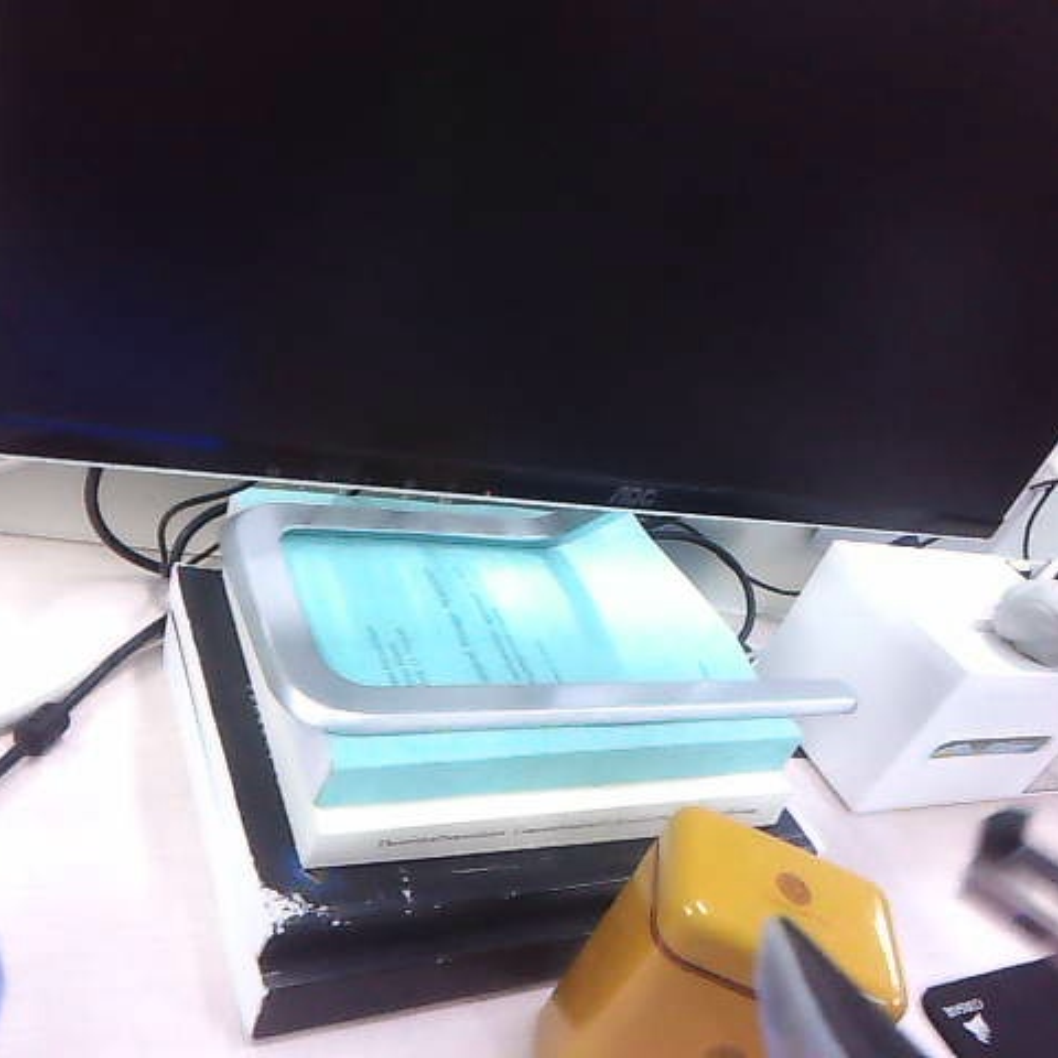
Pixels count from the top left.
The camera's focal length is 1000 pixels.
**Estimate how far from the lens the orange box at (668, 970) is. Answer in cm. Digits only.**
33.5

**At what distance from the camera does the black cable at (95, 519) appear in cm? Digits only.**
52.9

